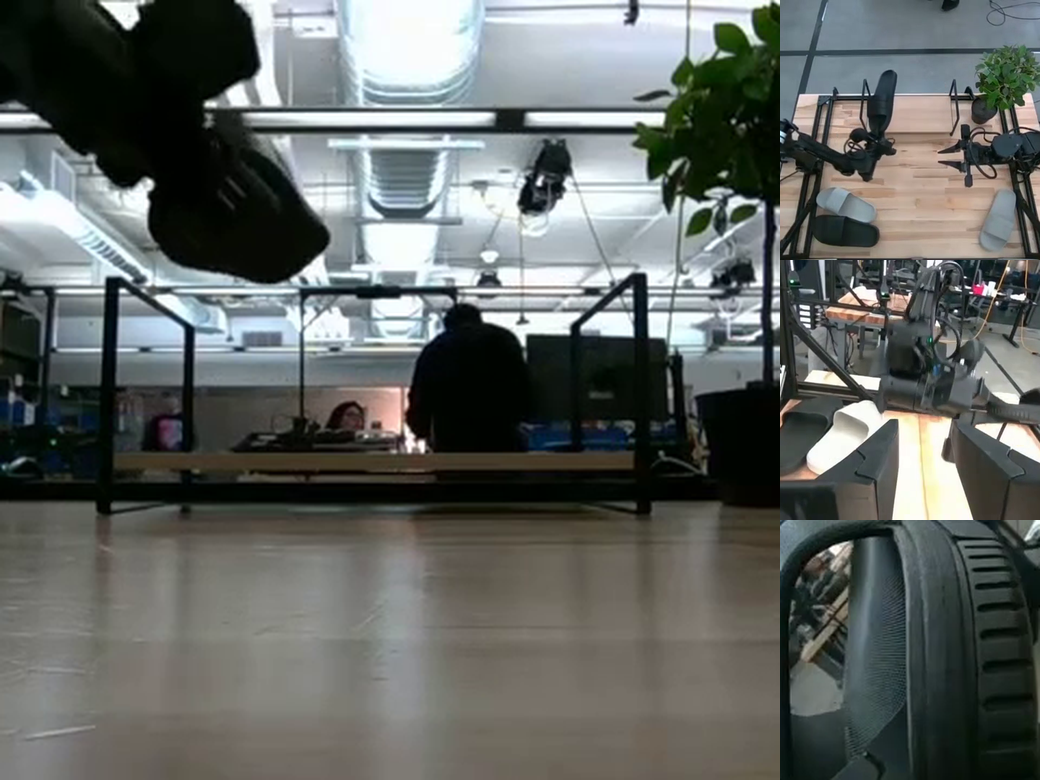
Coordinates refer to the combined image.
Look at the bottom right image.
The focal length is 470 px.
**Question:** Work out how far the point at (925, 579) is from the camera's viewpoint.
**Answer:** 84 millimetres.

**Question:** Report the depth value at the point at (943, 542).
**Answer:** The point at (943, 542) sits about 91 millimetres away.

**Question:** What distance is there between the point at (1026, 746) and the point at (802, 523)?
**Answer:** Around 81 millimetres.

